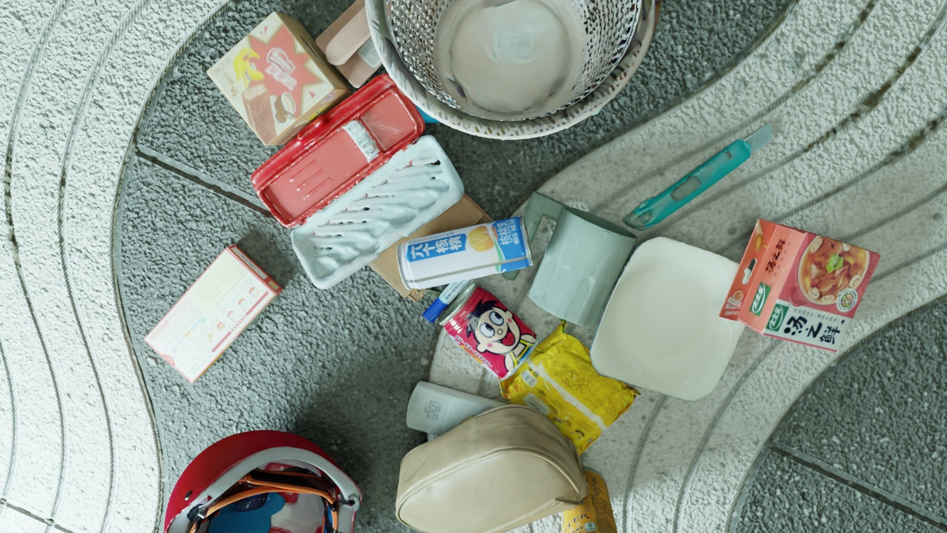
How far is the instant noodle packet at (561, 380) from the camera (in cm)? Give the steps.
Edges: (531, 350), (610, 425)
Real size ≈ 12.3 cm
Size in the image = √((610 − 531)² + (425 − 350)²) = 109 px
Focal length ≈ 680 px
Depth = focal length × real size ÷ size in the image = 680 × 12.3 ÷ 109 = 76.7 cm
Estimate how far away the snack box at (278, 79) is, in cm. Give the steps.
Edges: (243, 37), (310, 121)
Real size ≈ 11.0 cm
Size in the image = √((310 − 243)² + (121 − 37)²) = 107 px
Depth = focal length × real size ÷ size in the image = 680 × 11.0 ÷ 107 = 69.9 cm
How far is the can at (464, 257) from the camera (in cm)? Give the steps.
Edges: (398, 267), (527, 240)
Real size ≈ 13.5 cm
Size in the image = √((527 − 398)² + (267 − 240)²) = 132 px
Depth = focal length × real size ÷ size in the image = 680 × 13.5 ÷ 132 = 69.5 cm
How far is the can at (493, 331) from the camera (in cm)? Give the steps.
Edges: (454, 300), (522, 360)
Real size ≈ 9.9 cm
Size in the image = √((522 − 454)² + (360 − 300)²) = 91 px
Depth = focal length × real size ÷ size in the image = 680 × 9.9 ÷ 91 = 74.0 cm
